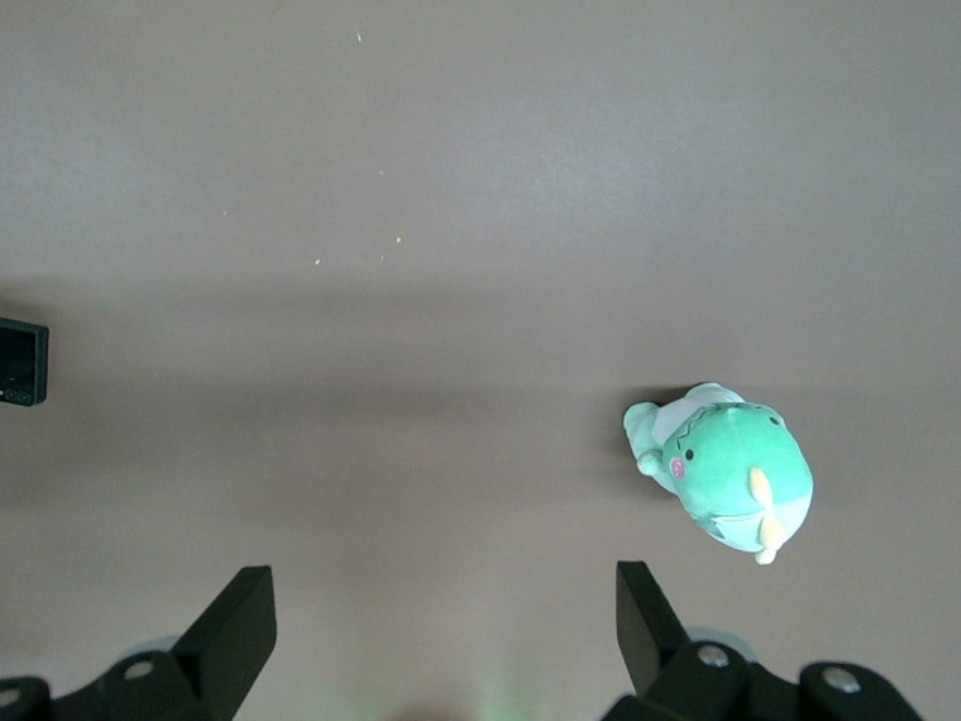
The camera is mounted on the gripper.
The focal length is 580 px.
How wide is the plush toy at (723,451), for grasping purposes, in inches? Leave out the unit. 3.8
